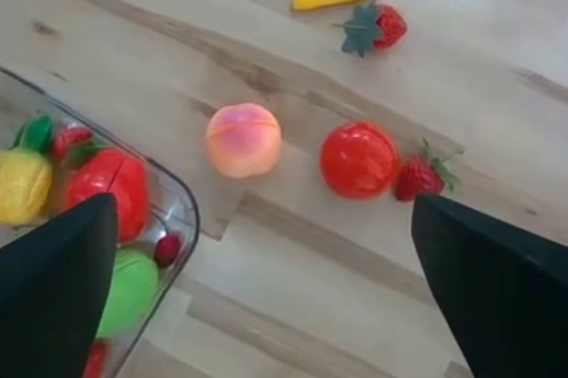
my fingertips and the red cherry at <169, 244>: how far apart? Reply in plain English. The distance separating the red cherry at <169, 244> from the fingertips is 0.249 m.
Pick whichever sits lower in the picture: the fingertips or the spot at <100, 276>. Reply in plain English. The spot at <100, 276> is lower in the picture.
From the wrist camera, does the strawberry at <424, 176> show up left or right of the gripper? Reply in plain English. From the hand's current position, the strawberry at <424, 176> is to the right.
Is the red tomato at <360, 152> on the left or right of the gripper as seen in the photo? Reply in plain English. To line up with the red tomato at <360, 152>, the gripper must shift right.
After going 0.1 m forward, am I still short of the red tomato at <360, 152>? Yes.
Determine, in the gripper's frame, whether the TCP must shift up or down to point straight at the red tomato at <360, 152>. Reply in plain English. To aim directly at the red tomato at <360, 152>, the end effector must shift, in its own frame, down.
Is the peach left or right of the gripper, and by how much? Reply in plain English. The left-right offset of the peach with respect to the end effector is 0.003 m to the left.
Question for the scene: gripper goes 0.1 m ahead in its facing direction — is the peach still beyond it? Yes.
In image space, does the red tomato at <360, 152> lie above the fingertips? Yes.
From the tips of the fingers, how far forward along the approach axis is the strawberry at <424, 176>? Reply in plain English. In the gripper's forward direction, the gap from the tips to the strawberry at <424, 176> measures 0.208 m.
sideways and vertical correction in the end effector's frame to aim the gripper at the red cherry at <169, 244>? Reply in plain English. In the tool frame, pointing the fingers straight at the red cherry at <169, 244> calls for a shift of 0.054 m to the left and 0.140 m down.
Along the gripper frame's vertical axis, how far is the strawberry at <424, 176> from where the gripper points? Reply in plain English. The TCP, moving up or down in the gripper's frame to center on the strawberry at <424, 176>, needs to go 0.092 m down.
